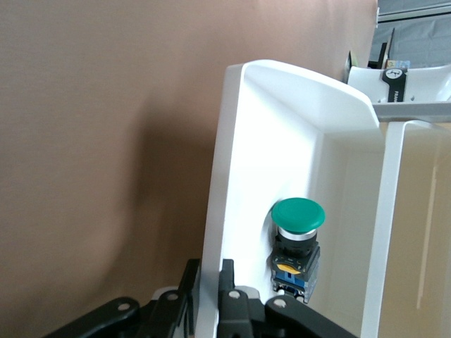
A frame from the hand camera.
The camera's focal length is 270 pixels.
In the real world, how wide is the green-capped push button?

4.2 centimeters

